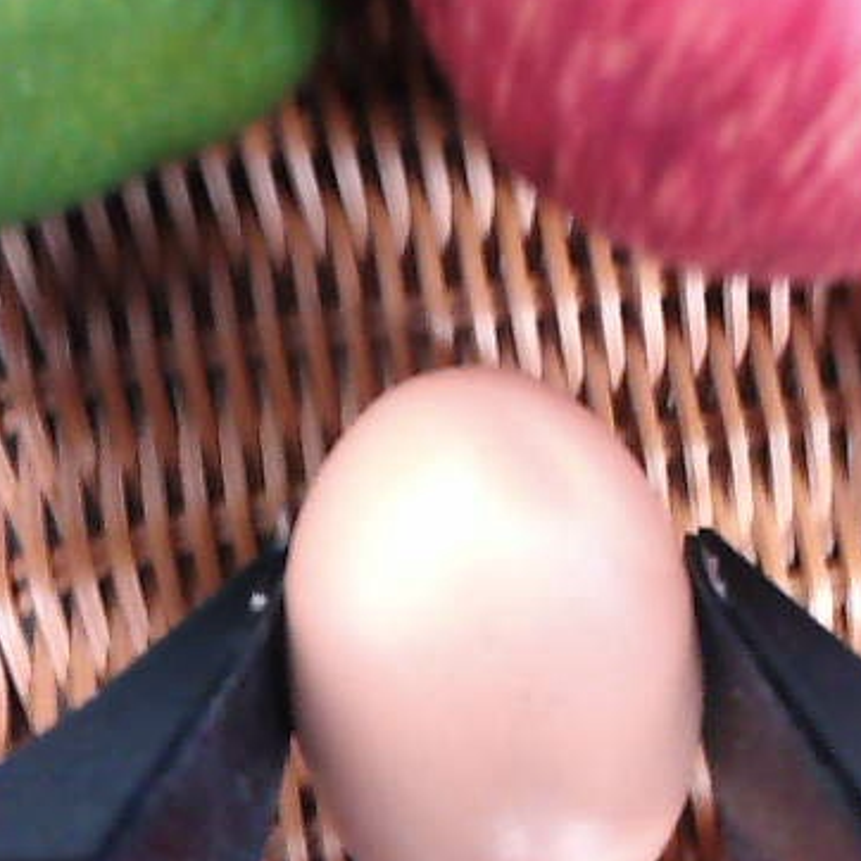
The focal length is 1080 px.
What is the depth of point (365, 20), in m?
0.133
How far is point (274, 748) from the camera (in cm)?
10.8
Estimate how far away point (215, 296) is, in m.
0.137
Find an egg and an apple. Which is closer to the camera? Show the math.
Egg: at (498, 657), depth ≈ 10.1 cm
Apple: at (793, 3), depth ≈ 6.6 cm
Comparison: 6.6 < 10.1
Answer: apple
